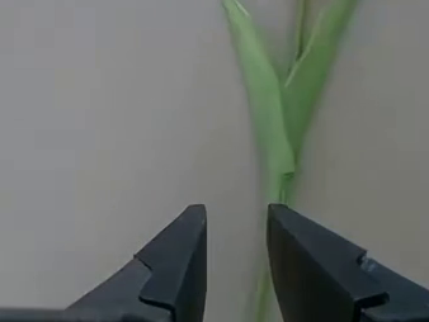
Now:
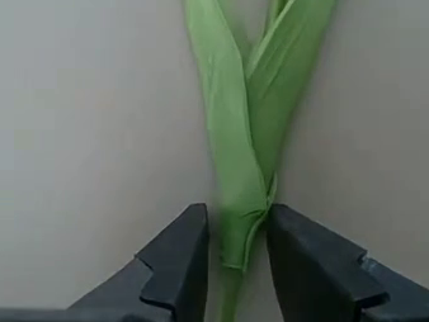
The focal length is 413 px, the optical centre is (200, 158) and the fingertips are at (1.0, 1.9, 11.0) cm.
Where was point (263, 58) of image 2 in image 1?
[294, 79]
